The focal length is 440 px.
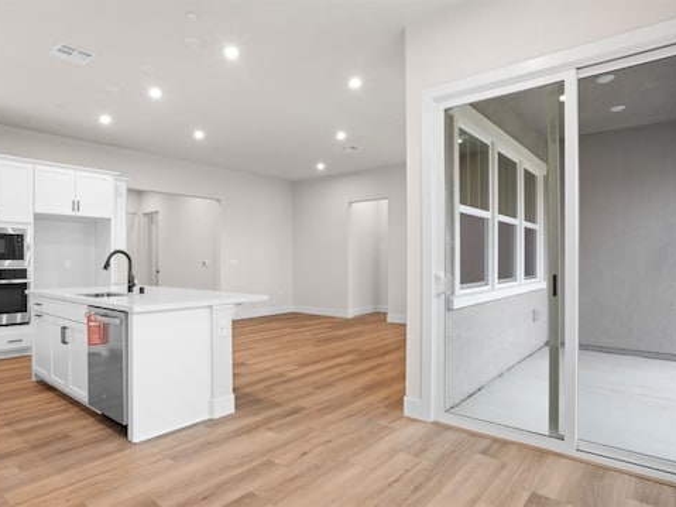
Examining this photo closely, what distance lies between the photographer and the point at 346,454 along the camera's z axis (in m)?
2.51

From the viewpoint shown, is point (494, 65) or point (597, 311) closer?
point (494, 65)

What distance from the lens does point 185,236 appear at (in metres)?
8.89

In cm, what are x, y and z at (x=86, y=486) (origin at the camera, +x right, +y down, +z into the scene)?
(-124, 115, 210)

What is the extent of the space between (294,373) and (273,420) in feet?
4.05

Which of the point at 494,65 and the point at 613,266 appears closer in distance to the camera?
the point at 494,65

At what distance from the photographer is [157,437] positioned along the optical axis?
8.83 ft

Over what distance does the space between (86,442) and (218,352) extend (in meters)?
0.94

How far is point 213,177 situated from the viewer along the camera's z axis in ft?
25.4

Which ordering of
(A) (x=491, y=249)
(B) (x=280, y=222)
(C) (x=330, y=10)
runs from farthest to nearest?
(B) (x=280, y=222) > (A) (x=491, y=249) > (C) (x=330, y=10)

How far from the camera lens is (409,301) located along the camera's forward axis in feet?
10.2

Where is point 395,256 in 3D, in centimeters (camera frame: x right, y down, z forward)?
(101, 5, 776)

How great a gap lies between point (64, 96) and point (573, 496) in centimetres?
524

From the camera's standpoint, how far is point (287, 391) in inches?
144

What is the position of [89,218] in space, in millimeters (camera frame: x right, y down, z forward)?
(-3257, -462, 5592)

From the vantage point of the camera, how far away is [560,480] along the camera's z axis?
2.24 meters

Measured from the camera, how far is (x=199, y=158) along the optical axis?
7.15 metres

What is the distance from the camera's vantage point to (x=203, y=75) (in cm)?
391

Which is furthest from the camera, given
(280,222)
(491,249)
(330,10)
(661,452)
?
(280,222)

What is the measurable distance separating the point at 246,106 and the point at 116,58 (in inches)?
57.8

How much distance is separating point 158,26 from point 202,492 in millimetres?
3002

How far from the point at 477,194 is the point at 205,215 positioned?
6.51 meters

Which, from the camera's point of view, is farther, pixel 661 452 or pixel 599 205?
pixel 599 205
